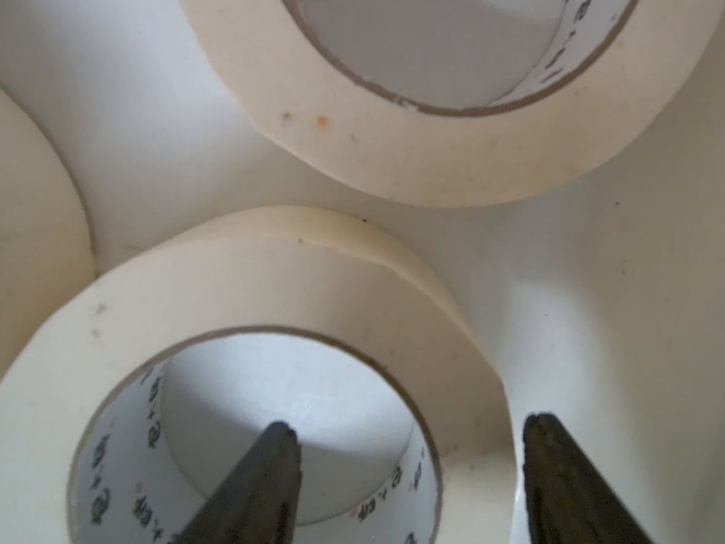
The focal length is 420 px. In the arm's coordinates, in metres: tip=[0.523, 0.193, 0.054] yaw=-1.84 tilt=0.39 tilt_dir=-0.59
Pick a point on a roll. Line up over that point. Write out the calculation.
Roll: pixel (83, 507)
Spot straight below the gripper: (389, 368)
Error right in the image ≈ -0.070 m
Error up in the image ≈ -0.010 m
Image right, in the arm's axes = (cos(yaw), sin(yaw)) = (cos(-1.84), sin(-1.84)) = (-0.266, -0.964)
Image up, in the arm's axes = (-sin(yaw), cos(yaw)) = (0.964, -0.266)
Move = error right × image right + error up × image up = -0.070 × (-0.266, -0.964) + (-0.010) × (0.964, -0.266) = (0.009, 0.070) m
New position = tip + move = (0.523, 0.193) + (0.009, 0.070) = (0.532, 0.263) m
Length of the move = √(0.009² + 0.070²) = 0.071 m
Already lined up (within 0.02 m)? 0.071 ≥ 0.02, so no
